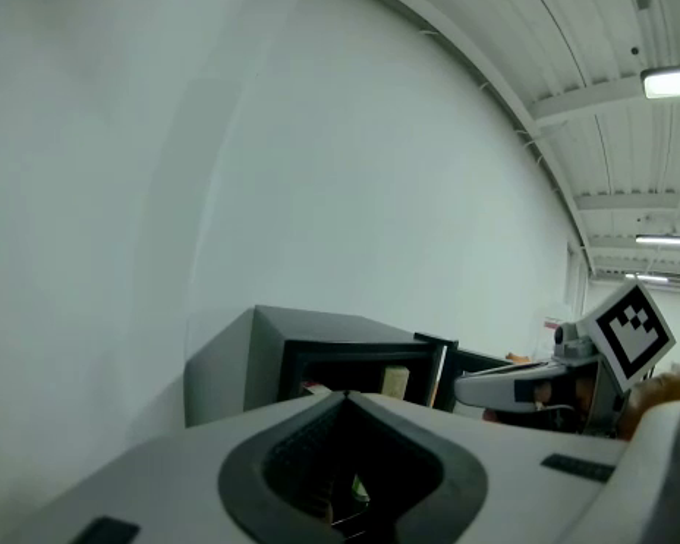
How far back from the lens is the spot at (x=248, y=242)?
59.1 cm
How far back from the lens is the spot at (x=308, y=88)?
65.3 cm
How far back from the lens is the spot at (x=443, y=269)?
97.4 cm
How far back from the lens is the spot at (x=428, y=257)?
92.6 cm
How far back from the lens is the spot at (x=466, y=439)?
5.7 cm
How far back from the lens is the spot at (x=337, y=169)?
71.6 cm
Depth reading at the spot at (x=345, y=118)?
72.3 cm
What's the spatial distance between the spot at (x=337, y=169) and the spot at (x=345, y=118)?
21.6 cm
